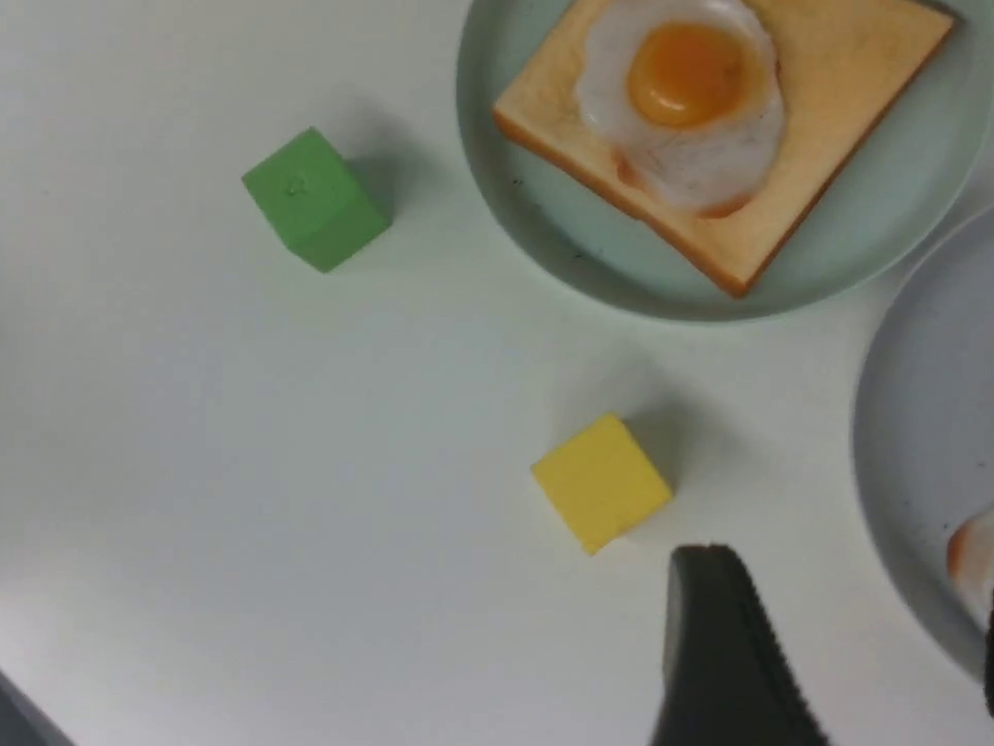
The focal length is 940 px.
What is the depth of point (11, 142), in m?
0.42
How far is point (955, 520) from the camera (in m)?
0.31
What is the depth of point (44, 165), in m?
0.41
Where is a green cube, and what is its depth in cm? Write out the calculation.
Pixel: (317, 205)
Endpoints: (275, 152), (353, 253)
Apparent span = √((353 − 275)² + (253 − 152)²) = 128 px
Actual span ≈ 4.7 cm
Distance from the camera = focal length × actual span ÷ apparent span = 940 × 4.7 ÷ 128 = 34.5 cm
